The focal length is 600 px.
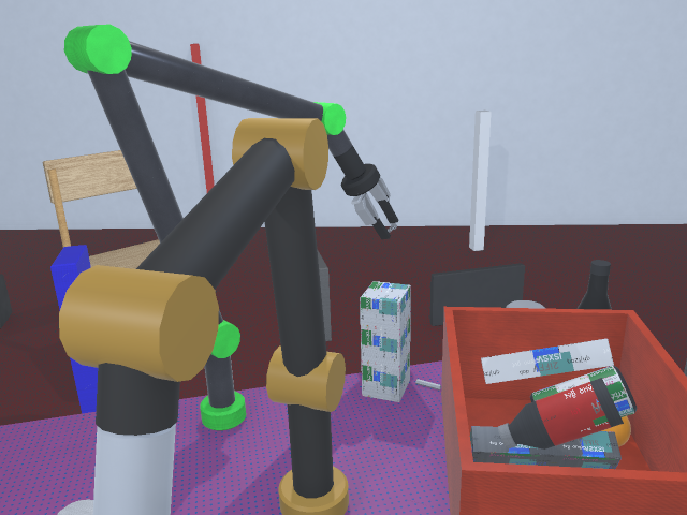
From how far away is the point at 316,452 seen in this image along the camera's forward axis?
2.455 feet

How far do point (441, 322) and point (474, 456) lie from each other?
1921 millimetres

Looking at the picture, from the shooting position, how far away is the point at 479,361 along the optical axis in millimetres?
1002

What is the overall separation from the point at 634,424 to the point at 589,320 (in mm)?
168

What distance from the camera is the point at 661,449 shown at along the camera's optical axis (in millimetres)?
811

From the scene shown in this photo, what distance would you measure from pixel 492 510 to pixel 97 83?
667mm

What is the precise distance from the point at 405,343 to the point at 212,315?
25.51 inches

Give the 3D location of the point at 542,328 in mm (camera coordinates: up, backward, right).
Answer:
(-116, -969, 324)

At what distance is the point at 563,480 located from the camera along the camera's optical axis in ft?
1.991

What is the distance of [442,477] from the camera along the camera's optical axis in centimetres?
85.0

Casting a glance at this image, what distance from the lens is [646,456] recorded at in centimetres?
86.2

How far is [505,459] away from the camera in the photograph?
780mm

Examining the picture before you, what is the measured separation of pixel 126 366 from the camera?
0.384 metres

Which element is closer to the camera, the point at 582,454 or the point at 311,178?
the point at 311,178

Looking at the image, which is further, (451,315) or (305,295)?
(451,315)

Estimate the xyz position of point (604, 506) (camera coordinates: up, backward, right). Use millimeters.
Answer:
(-257, -613, 269)

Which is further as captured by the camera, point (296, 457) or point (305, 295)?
point (296, 457)
